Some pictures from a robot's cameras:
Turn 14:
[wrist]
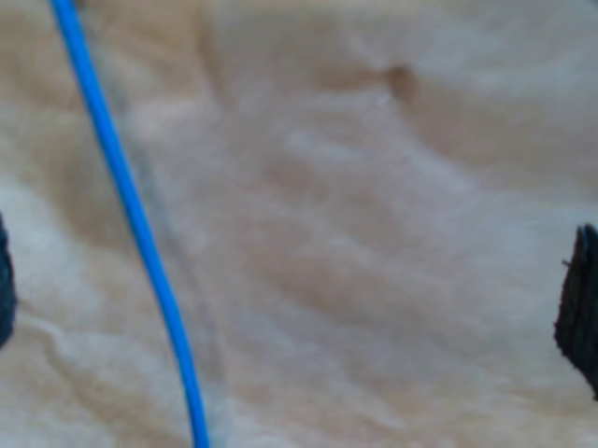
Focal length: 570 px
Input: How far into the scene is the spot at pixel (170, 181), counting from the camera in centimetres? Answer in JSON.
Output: {"value_cm": 24.4}
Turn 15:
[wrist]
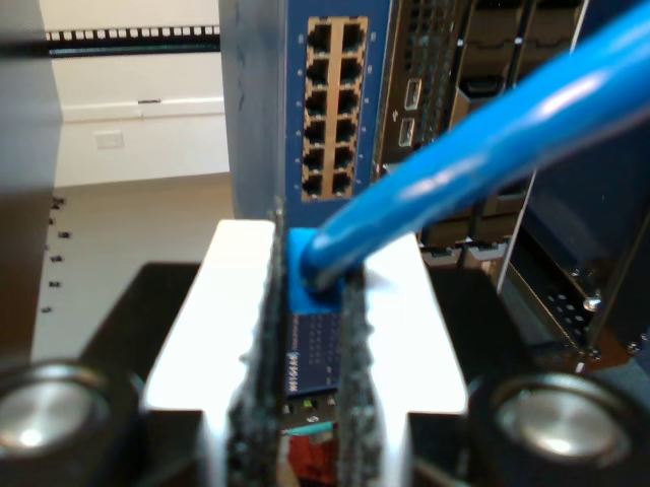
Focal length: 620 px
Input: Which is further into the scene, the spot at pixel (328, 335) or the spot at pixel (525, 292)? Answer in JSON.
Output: {"value": "spot at pixel (525, 292)"}
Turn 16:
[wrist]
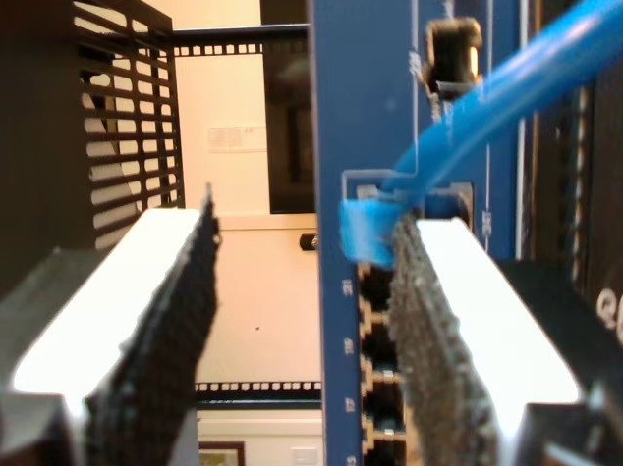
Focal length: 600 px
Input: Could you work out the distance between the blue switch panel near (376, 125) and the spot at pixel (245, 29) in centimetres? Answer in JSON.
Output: {"value_cm": 45.7}
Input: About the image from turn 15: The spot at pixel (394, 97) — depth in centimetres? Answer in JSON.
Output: {"value_cm": 28.3}
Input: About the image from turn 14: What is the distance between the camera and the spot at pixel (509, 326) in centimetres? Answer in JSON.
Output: {"value_cm": 25.4}
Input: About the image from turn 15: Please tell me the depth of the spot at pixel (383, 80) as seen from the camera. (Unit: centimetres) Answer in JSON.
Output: {"value_cm": 27.9}
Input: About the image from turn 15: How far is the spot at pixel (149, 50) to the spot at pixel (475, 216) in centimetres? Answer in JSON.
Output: {"value_cm": 83.3}
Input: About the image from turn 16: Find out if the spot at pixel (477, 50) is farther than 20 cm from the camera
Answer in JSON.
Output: {"value": false}
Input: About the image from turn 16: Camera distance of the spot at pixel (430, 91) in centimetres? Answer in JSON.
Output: {"value_cm": 12.3}
